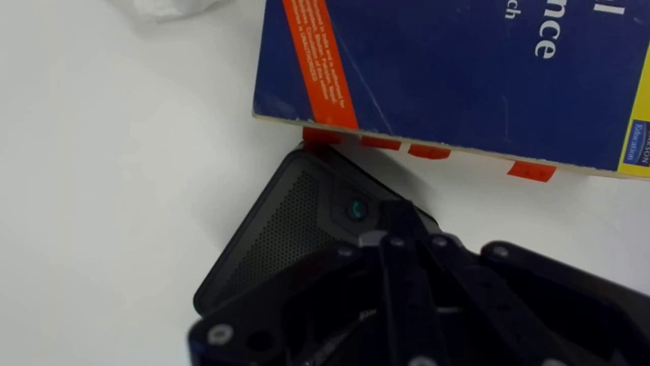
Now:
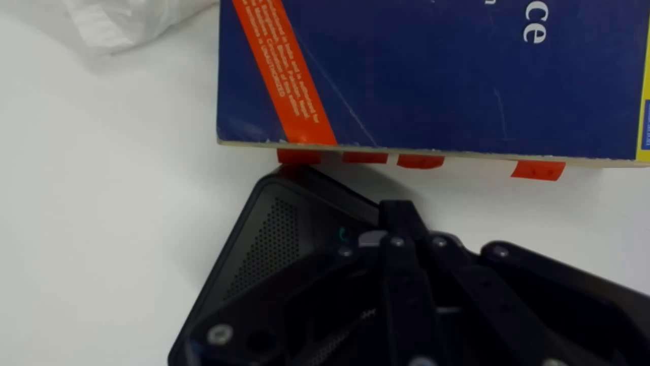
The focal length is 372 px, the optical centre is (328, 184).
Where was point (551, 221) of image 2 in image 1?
[538, 218]
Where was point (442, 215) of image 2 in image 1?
[444, 203]
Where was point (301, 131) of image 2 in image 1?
[328, 113]
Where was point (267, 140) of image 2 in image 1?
[297, 118]
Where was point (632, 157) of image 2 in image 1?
[615, 169]
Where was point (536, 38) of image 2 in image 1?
[546, 54]
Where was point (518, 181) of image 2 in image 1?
[513, 180]
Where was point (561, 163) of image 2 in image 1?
[552, 167]
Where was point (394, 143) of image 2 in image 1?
[409, 133]
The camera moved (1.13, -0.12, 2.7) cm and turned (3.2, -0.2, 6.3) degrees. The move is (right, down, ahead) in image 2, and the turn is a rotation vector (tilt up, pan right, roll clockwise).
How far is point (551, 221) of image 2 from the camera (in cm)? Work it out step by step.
In image 1: (538, 218)
Lens distortion: small
Corrected for the turn = (538, 218) rotated by (-3.2, 0.2, -6.3) degrees = (544, 216)
Disparity in x = 544 − 551 = -7 px, too small to triangulate
Depth by eye ≈ 24.7 cm
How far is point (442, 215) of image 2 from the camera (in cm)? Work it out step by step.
In image 1: (444, 203)
Lens distortion: small
Corrected for the turn = (444, 203) rotated by (-3.2, 0.2, -6.3) degrees = (448, 211)
Disparity in x = 448 − 442 = 6 px, too small to triangulate
Depth by eye ≈ 24.8 cm
